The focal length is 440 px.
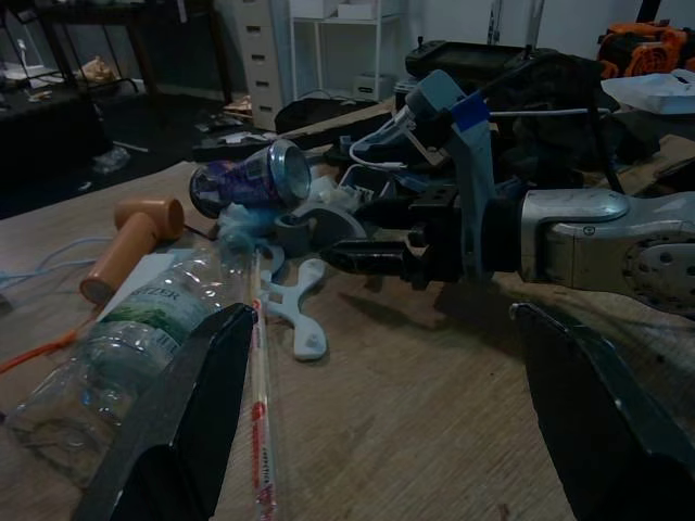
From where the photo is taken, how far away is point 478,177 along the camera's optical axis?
0.854ft

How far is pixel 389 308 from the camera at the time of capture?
328 millimetres

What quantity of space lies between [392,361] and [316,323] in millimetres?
61

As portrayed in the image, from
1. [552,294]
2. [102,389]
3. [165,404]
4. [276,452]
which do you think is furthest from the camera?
[552,294]

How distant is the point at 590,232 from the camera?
0.241m

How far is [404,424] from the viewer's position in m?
0.247

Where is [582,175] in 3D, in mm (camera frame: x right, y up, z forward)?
(225, 85, 440)

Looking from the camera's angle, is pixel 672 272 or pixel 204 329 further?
pixel 672 272

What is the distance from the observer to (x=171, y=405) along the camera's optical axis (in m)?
0.070

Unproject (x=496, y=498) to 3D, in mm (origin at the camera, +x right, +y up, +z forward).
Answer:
(67, -113, 211)

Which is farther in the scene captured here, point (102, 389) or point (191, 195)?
point (191, 195)

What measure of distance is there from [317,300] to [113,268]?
0.527 ft

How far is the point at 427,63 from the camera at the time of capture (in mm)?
677

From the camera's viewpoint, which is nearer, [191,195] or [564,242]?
[564,242]

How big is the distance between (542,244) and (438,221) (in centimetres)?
6.4

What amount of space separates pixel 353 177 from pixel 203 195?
14.6 centimetres

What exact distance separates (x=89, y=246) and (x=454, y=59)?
0.543 m

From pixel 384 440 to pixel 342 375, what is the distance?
0.172 feet

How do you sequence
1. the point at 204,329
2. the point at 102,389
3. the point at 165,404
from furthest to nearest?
the point at 102,389, the point at 204,329, the point at 165,404

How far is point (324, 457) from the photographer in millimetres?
235

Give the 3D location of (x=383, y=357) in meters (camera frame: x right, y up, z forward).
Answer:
(0.019, -0.063, 0.290)

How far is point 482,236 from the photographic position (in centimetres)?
27.6

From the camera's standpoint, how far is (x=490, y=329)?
304 millimetres
